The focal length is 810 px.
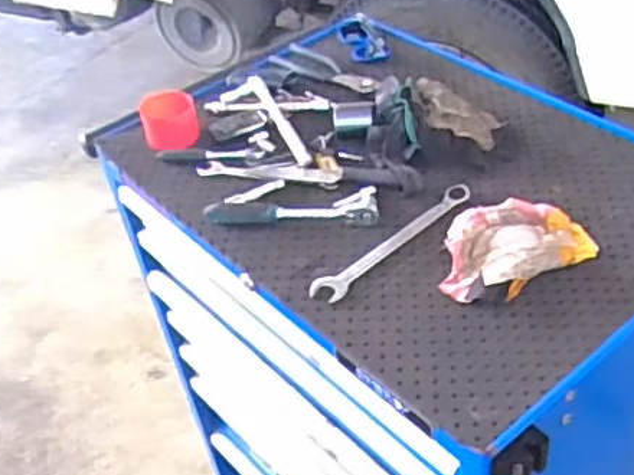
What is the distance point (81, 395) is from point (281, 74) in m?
1.254

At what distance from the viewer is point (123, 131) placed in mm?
1071

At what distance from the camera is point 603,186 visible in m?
0.905

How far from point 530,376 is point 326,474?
0.515 metres

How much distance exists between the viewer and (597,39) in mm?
1733

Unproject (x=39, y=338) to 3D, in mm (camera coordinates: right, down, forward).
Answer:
(-781, 288, 2356)

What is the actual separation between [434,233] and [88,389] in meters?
1.481

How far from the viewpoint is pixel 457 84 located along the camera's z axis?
1.088 meters

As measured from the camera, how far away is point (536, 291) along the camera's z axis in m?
0.791

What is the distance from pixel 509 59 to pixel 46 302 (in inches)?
60.54

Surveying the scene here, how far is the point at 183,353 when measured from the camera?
4.121ft

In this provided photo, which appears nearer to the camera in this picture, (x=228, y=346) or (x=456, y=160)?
(x=456, y=160)

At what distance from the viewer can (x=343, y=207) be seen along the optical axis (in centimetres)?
90.2

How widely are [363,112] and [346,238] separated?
225mm

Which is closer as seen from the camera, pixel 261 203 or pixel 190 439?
pixel 261 203

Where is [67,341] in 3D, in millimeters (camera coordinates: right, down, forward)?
(-695, 292, 2320)

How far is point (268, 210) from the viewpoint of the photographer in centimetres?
92.2

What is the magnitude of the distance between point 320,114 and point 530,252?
0.378m

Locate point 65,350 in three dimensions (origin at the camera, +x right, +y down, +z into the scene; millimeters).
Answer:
(-687, 311, 2282)

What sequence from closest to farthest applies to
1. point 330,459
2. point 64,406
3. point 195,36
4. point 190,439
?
1. point 330,459
2. point 190,439
3. point 64,406
4. point 195,36

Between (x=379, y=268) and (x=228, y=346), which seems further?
(x=228, y=346)

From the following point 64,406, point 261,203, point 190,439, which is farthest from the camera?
point 64,406

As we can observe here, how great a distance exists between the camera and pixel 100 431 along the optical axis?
76.85 inches
